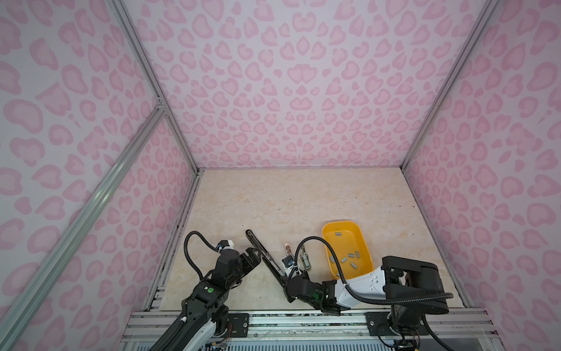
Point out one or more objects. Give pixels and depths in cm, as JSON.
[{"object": "pink mini stapler", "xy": [287, 246], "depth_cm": 86.9}, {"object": "diagonal aluminium frame bar", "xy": [119, 167], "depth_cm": 69.2}]
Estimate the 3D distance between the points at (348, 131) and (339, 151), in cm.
13.3
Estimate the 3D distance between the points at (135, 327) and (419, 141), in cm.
144.6
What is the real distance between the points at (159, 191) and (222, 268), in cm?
54.2
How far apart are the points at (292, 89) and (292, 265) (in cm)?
70.8
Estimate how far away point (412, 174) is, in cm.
122.2
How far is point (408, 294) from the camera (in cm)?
44.0
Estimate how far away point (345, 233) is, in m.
0.973
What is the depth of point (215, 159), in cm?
122.5
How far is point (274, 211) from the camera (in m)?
1.058
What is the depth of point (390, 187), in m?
1.145
